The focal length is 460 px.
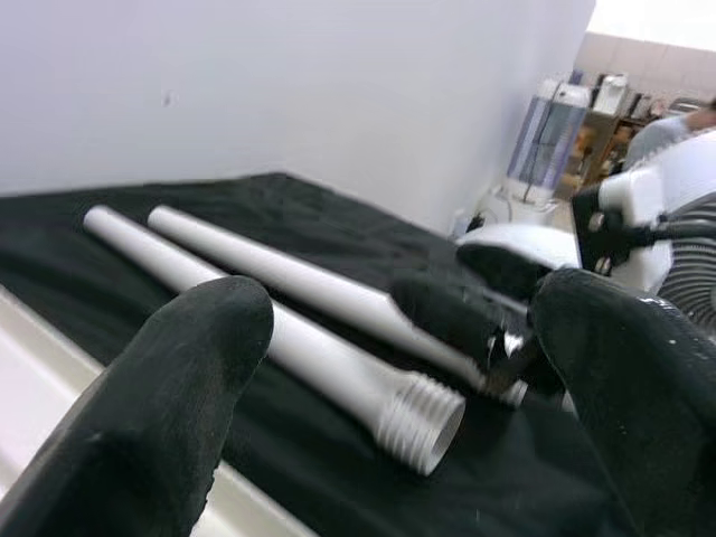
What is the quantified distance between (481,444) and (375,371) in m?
0.075

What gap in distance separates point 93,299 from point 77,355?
0.071 metres

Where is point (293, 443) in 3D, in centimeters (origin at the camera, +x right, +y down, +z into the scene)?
(-3.6, 9.4, 23.9)

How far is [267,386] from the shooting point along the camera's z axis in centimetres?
27.7

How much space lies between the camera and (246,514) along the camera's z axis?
19.6 centimetres

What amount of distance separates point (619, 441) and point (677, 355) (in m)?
0.019

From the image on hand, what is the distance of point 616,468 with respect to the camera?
0.074 metres

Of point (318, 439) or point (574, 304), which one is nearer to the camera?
point (574, 304)

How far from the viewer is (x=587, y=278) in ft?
0.289

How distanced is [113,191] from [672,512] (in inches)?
20.81

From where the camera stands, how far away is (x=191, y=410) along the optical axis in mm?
64

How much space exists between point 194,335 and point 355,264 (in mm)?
388

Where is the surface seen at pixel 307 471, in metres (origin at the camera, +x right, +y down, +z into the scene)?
(-0.027, 0.103, 0.225)

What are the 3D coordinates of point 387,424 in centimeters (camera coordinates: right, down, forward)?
(1.4, 8.7, 24.8)

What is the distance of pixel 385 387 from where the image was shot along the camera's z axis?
264mm

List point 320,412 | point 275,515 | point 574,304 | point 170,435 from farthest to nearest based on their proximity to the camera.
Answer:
point 320,412
point 275,515
point 574,304
point 170,435

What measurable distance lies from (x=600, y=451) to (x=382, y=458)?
18.1cm

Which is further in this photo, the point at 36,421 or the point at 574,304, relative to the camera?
the point at 36,421

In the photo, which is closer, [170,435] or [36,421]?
[170,435]

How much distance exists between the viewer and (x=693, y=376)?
0.202 ft

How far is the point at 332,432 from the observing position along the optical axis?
0.251 m

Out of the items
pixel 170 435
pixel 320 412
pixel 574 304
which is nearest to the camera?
pixel 170 435

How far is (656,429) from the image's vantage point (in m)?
0.066
